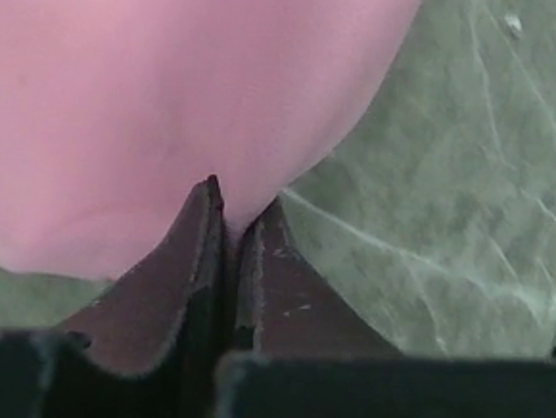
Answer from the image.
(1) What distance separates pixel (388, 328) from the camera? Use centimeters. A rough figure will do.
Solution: 24 cm
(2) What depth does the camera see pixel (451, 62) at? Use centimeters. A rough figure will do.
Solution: 25 cm
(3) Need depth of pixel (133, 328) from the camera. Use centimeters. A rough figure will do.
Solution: 8 cm
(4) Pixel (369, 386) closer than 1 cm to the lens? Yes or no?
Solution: No
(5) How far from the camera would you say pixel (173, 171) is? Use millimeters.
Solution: 197 mm
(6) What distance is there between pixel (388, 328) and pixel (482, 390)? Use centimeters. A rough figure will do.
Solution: 21 cm
